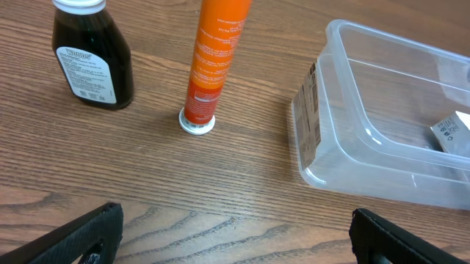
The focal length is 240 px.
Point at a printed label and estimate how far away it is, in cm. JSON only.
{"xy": [85, 67], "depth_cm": 17.0}
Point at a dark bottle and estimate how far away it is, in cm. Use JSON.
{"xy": [90, 48], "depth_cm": 15.7}
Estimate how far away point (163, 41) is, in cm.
28.0
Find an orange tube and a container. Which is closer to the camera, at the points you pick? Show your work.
Orange tube: pixel (224, 13), depth ~ 12.8 cm
Container: pixel (393, 84), depth ~ 26.5 cm
Comparison: 12.8 < 26.5
Closer: orange tube
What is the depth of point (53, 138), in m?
0.19
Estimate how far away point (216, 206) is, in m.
0.20
